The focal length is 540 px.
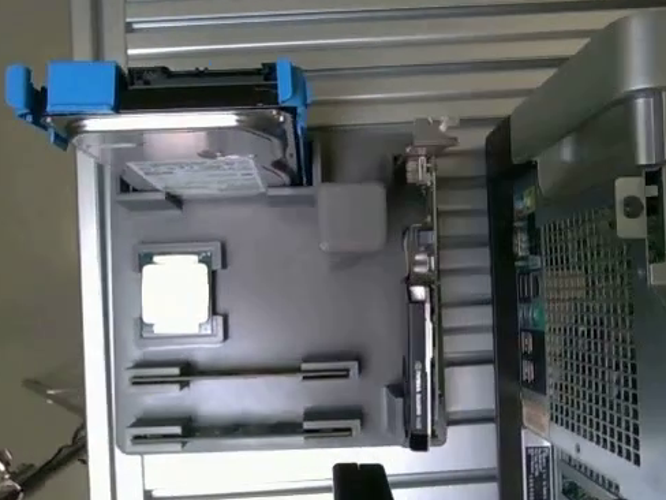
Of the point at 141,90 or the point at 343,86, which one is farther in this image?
the point at 343,86

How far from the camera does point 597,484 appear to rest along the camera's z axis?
0.256 m

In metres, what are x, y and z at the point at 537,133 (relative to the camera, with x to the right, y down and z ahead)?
(0.106, -0.060, 0.284)

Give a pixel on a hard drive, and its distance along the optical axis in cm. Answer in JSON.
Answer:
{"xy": [187, 165], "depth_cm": 27.1}

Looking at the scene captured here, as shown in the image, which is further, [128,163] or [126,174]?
[126,174]

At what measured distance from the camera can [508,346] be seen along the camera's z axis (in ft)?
1.140

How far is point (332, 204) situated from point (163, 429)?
0.641ft

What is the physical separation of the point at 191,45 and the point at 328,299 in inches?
7.89

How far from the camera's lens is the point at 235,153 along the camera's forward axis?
25.3 cm

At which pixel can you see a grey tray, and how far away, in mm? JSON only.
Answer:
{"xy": [264, 288], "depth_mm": 354}

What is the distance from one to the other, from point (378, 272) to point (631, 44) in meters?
0.194

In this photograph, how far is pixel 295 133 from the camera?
0.244 meters

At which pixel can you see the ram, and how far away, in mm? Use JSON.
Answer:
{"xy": [243, 425], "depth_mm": 344}

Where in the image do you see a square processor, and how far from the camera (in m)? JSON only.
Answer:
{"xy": [179, 291], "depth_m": 0.339}

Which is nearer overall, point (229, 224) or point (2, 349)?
point (229, 224)

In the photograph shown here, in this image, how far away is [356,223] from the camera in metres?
0.221

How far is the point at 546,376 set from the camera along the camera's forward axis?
0.306 metres

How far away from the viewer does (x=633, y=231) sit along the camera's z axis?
0.701ft

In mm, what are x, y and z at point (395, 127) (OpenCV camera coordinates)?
(43, -84, 377)

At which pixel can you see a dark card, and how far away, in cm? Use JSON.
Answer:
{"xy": [422, 342], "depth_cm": 27.9}

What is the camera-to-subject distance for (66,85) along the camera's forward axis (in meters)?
0.207

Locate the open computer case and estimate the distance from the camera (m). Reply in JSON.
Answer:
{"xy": [591, 288], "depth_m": 0.258}

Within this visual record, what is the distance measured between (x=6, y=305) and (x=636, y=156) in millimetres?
1325
